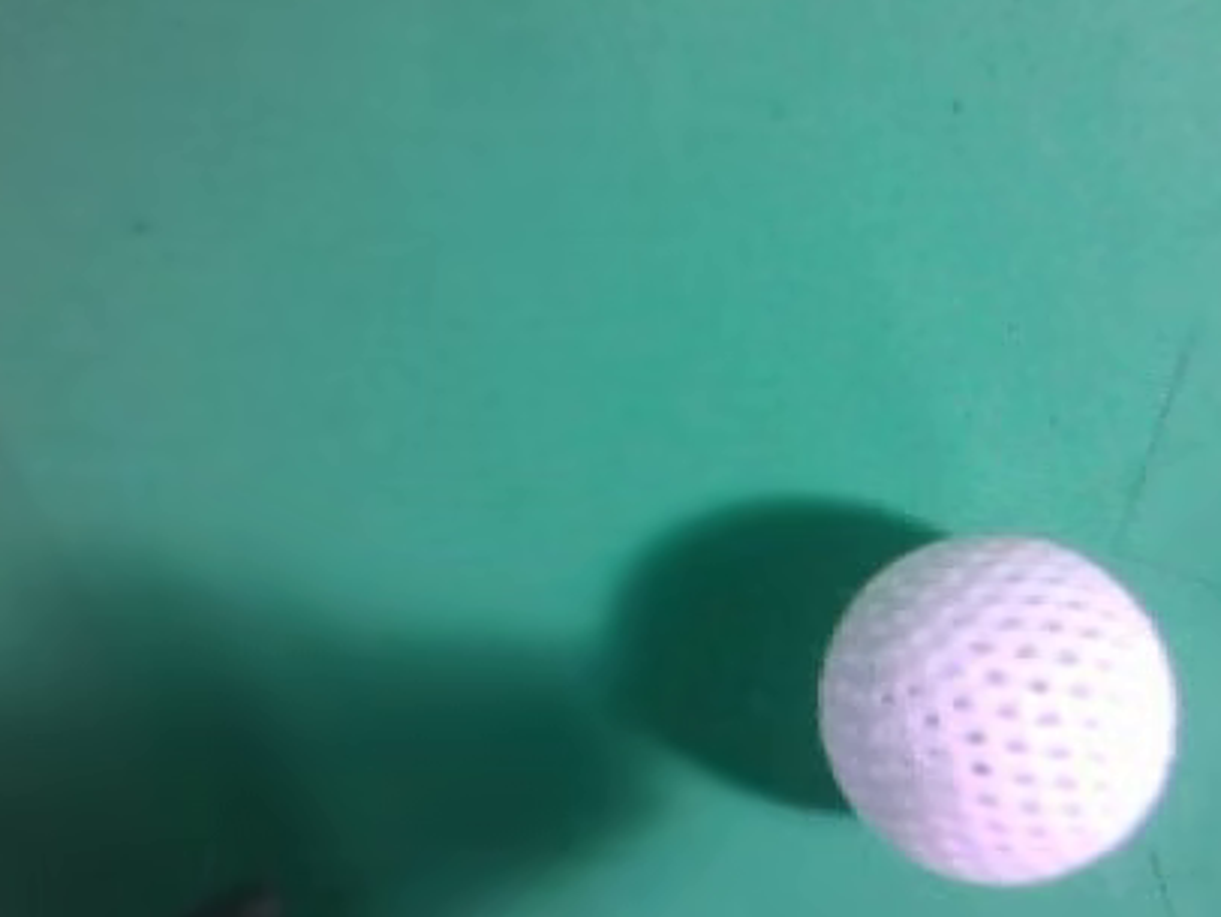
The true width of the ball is 1.5 in.
